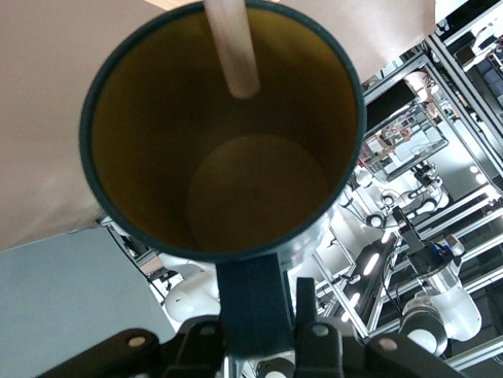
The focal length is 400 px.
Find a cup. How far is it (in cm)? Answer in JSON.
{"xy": [223, 179], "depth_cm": 20.0}
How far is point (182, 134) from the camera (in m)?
0.172
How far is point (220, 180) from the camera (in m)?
0.200
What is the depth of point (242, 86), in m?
0.133
